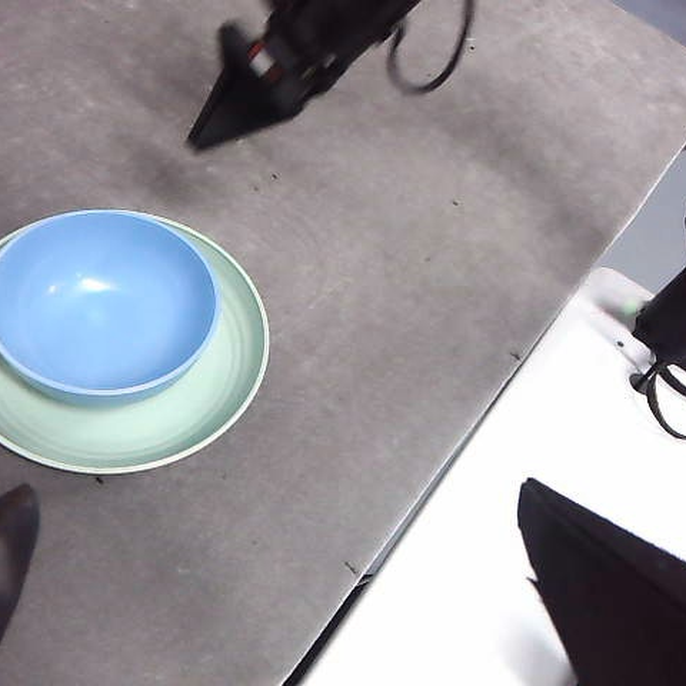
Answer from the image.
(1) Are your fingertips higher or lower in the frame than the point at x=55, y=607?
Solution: Higher.
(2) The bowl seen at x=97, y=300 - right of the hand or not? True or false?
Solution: False.
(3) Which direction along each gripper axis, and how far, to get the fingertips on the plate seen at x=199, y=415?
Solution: Left: 5.3 cm, down: 11.8 cm, forward: 26.9 cm.
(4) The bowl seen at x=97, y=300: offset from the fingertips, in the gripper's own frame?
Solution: Left: 12.5 cm, down: 5.6 cm, forward: 31.6 cm.
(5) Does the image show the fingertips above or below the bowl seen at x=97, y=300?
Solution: Below.
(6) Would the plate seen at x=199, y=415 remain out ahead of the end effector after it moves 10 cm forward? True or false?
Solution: True.
